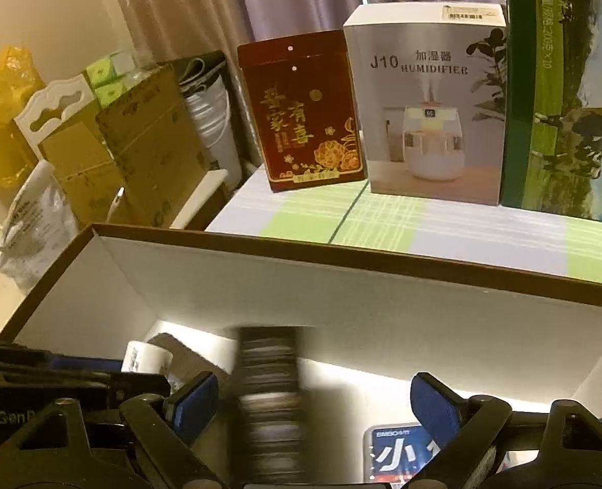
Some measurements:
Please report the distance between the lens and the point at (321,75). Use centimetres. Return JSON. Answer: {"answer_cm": 33.9}
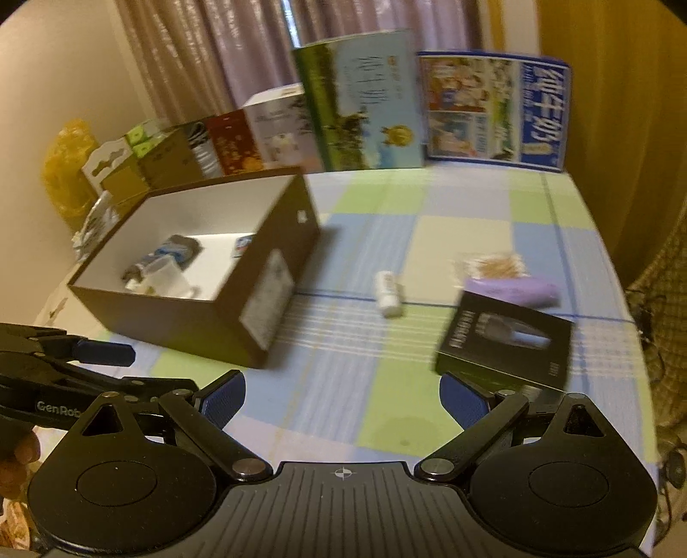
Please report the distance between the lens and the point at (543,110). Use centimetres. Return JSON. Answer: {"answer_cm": 42.0}
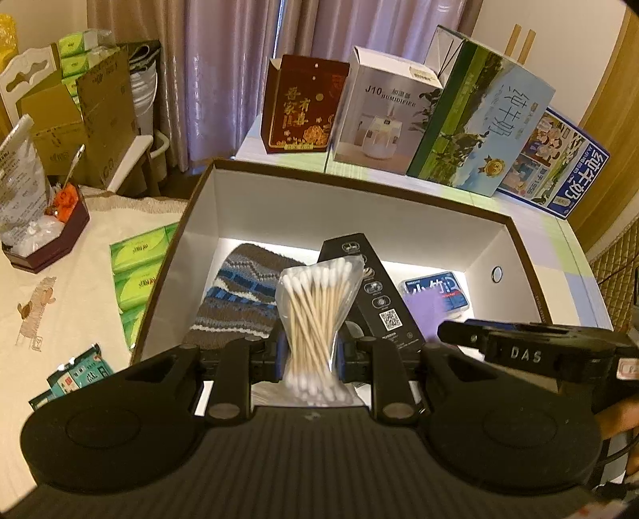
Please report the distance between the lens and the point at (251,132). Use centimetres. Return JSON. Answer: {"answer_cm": 49.7}
